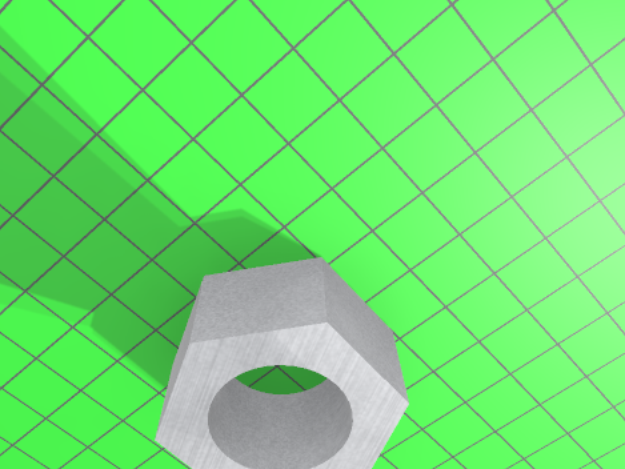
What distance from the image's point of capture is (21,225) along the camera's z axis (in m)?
0.116

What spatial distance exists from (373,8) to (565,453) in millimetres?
107

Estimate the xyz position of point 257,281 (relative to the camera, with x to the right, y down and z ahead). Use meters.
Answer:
(-0.010, 0.008, 0.117)

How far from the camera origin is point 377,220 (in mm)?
118

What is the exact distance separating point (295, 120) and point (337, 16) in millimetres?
18

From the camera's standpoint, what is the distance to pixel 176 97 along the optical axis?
106 millimetres

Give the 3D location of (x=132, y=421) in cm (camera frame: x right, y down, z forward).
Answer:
(-3.8, 4.0, 13.9)

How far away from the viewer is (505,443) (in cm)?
14.6

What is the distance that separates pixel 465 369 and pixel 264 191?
5.7cm

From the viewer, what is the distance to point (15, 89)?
10.4 cm

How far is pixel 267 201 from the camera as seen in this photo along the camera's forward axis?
0.115 meters

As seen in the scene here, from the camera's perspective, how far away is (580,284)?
4.96 inches

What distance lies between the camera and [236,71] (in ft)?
0.342

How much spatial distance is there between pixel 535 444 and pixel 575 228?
5.4 centimetres
